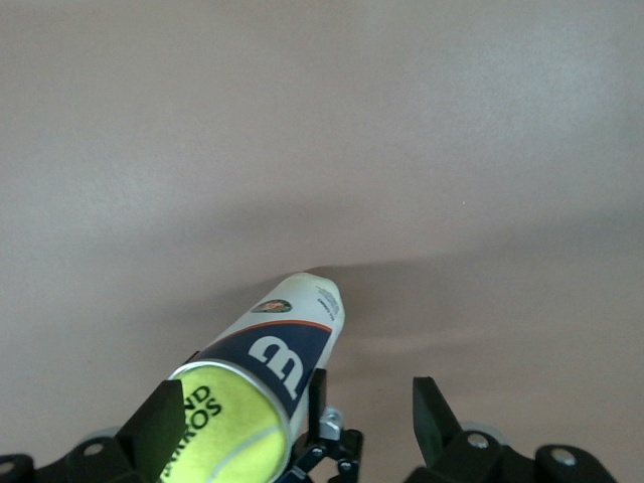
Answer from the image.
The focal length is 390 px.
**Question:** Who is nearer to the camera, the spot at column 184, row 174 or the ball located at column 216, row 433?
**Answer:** Going with the ball located at column 216, row 433.

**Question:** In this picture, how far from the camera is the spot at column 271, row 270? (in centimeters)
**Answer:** 40.1 cm or so.

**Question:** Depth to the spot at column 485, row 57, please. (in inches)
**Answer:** It's 13.1 in away.

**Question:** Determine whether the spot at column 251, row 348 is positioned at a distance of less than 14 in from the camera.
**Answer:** Yes

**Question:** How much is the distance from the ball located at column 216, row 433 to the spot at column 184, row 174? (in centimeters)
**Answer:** Around 27.8 cm.

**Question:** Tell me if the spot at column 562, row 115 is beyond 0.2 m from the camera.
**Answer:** Yes

